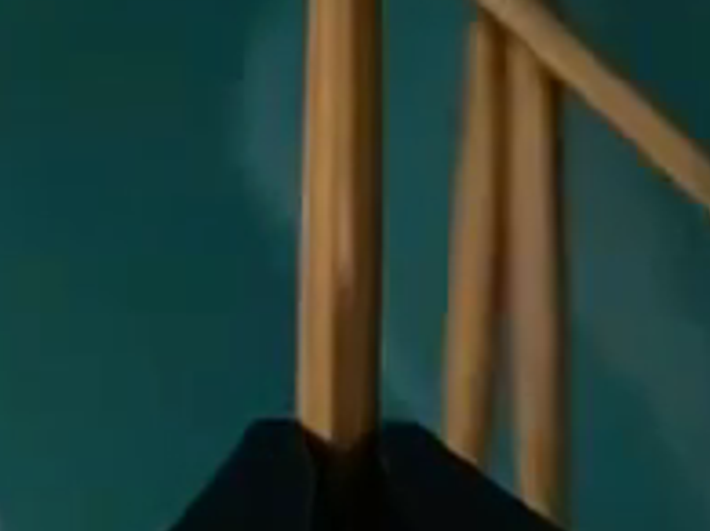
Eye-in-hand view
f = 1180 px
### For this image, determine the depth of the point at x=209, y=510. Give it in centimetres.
It's roughly 8.3 centimetres from the lens.

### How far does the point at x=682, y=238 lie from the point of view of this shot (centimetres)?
Somewhere near 17.1 centimetres.

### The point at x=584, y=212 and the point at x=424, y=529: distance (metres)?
My estimate is 0.103 metres.

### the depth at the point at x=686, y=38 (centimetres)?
Looks like 16.5 centimetres.

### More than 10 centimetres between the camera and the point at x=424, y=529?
nope

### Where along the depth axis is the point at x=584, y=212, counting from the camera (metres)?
Roughly 0.179 metres from the viewpoint.

